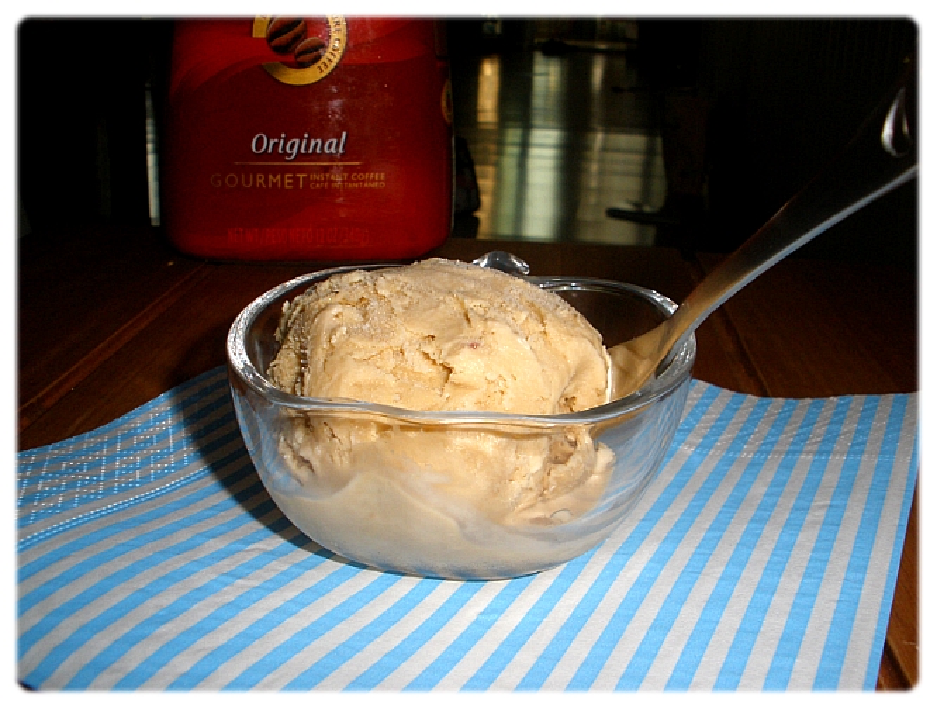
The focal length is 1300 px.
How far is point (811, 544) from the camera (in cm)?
34.4
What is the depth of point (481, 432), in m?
0.304
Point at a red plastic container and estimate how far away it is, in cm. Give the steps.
Location: (307, 138)
Edge pixels: (163, 144), (450, 133)
Size in the image = √((450 − 163)² + (144 − 133)²) = 287 px
Real size ≈ 10.8 cm
Distance from the camera = focal length × real size ÷ size in the image = 1300 × 10.8 ÷ 287 = 48.9 cm
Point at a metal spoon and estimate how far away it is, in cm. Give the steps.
Location: (778, 238)
Edge pixels: (609, 348), (909, 137)
Size in the image = √((909 − 609)² + (348 − 137)²) = 367 px
Real size ≈ 8.9 cm
Distance from the camera = focal length × real size ÷ size in the image = 1300 × 8.9 ÷ 367 = 31.5 cm
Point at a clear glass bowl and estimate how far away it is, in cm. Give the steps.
Location: (459, 453)
Edge pixels: (252, 458), (666, 449)
Size in the image = √((666 − 252)² + (458 − 449)²) = 414 px
Real size ≈ 10.0 cm
Distance from the camera = focal length × real size ÷ size in the image = 1300 × 10.0 ÷ 414 = 31.4 cm
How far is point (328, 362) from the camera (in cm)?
32.7
